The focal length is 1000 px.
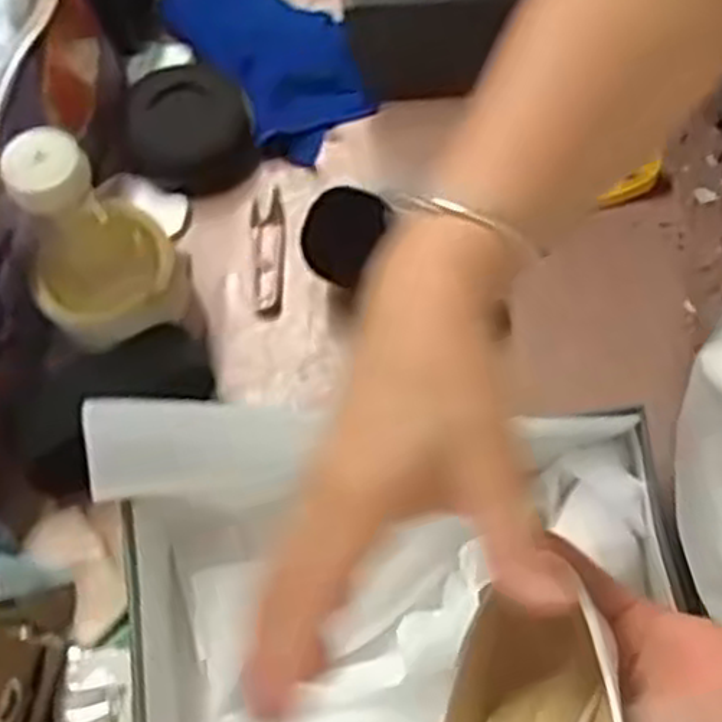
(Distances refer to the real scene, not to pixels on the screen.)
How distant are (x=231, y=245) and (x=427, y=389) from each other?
436mm

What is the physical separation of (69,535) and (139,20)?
41.2cm

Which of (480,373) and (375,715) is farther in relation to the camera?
(375,715)

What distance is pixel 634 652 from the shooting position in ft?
1.273

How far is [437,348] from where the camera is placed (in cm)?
34.2

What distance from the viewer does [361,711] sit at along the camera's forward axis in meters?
0.491

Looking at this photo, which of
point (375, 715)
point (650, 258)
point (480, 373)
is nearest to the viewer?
point (480, 373)

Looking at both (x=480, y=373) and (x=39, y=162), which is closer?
(x=480, y=373)

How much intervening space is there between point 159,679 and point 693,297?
0.425 m

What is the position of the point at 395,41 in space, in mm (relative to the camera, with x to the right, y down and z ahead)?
(31, -246, 807)

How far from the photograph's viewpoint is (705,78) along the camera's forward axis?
0.389 meters

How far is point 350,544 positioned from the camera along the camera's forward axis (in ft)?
1.081

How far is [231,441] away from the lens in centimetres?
52.0

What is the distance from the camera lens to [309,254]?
673 mm

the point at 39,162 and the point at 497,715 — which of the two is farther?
the point at 39,162

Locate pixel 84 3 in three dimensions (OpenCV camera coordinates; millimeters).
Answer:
(-179, -234, 725)

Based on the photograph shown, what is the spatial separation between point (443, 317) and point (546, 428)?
0.726 ft

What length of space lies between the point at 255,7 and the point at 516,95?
1.651ft

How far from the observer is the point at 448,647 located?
0.500 meters

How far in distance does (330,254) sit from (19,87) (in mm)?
204

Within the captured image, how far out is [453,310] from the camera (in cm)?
34.4

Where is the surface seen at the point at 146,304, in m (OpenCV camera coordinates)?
(-0.129, -0.032, 0.647)

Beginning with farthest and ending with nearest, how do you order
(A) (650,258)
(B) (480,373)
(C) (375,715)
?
(A) (650,258) > (C) (375,715) > (B) (480,373)
